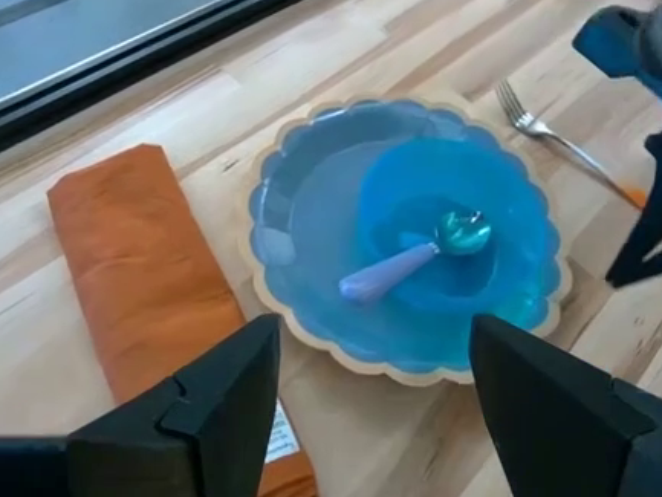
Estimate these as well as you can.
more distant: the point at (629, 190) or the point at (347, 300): The point at (629, 190)
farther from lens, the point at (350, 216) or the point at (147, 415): The point at (350, 216)
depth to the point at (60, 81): 36 cm
